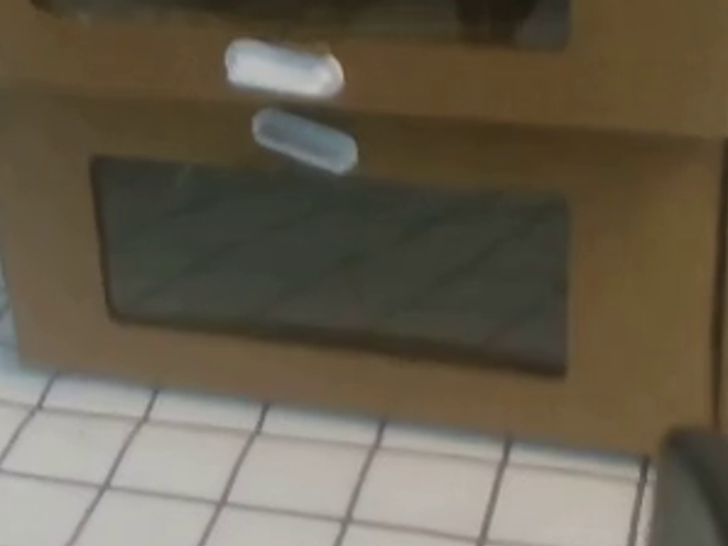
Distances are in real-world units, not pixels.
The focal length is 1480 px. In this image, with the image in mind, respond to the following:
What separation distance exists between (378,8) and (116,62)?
3.75 inches

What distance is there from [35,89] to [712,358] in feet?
0.840

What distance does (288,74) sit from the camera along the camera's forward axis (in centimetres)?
47.9

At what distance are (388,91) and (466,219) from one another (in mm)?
61

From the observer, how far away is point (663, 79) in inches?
18.14

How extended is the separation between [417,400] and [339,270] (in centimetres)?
6.1

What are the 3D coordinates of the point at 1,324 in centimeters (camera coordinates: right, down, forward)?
(-16.4, 2.4, 65.8)

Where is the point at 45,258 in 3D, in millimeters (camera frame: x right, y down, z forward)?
(-126, -6, 579)

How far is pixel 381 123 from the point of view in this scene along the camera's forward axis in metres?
0.503

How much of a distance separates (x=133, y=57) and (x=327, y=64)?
0.071 metres

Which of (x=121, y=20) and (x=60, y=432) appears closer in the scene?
(x=121, y=20)

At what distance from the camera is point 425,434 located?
575 mm

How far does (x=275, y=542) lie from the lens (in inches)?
20.90

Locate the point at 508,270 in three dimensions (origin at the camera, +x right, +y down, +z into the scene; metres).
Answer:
(0.050, -0.001, 0.529)

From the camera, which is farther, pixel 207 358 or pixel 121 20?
pixel 207 358

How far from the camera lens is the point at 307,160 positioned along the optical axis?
51.7cm

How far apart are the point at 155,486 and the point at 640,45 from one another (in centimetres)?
24.3

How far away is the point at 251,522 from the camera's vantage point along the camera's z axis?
0.540 metres

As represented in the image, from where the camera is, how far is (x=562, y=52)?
46.3cm

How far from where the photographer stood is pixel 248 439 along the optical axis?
0.579m
